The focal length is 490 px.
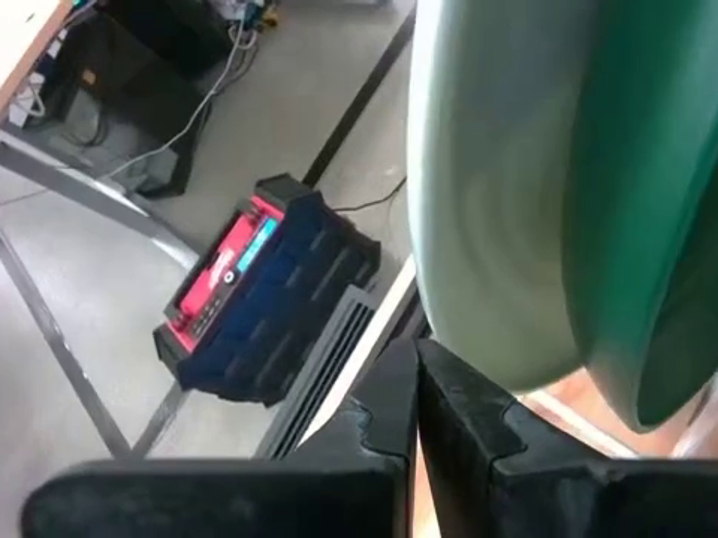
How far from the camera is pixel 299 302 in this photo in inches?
47.80

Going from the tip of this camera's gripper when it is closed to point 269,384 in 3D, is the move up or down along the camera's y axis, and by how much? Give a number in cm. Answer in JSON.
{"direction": "down", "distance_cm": 28.2}

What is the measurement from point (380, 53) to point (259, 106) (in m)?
0.553

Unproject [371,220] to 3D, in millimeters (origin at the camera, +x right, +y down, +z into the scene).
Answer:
(39, -145, 1452)

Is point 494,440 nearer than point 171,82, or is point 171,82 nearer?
point 494,440

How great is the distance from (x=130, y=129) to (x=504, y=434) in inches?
82.68

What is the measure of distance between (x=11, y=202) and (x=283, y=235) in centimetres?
266.7

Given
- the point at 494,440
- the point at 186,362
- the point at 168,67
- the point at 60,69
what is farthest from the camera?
the point at 168,67

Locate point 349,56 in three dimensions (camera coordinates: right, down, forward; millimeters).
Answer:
(-35, -796, 1817)

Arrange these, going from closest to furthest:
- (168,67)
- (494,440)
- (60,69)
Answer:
(494,440) < (60,69) < (168,67)

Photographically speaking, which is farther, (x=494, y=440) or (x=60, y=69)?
(x=60, y=69)

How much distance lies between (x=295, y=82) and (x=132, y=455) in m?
1.480

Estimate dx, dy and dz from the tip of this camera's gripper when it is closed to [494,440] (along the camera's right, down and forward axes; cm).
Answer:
(0.4, 0.2, -4.7)

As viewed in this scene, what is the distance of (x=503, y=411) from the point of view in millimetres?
69

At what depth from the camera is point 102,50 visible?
5.838ft

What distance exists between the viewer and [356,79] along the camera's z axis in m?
1.743

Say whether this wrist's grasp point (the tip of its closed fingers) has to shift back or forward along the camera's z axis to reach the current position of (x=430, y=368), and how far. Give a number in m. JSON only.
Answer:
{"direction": "back", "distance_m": 0.022}

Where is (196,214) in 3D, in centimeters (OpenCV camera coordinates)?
(-64.2, -21.6, 194.1)

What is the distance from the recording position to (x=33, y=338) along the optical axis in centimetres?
225.4

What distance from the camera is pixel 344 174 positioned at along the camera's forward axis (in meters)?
1.598

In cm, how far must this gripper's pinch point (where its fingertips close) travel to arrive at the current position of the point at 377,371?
2.6

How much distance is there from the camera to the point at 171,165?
6.612 ft

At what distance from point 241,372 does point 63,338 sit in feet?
4.463

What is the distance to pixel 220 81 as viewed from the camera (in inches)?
84.93

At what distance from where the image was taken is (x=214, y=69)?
221.6 centimetres

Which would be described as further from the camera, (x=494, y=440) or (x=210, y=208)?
(x=210, y=208)

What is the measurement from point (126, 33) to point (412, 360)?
86.34 inches
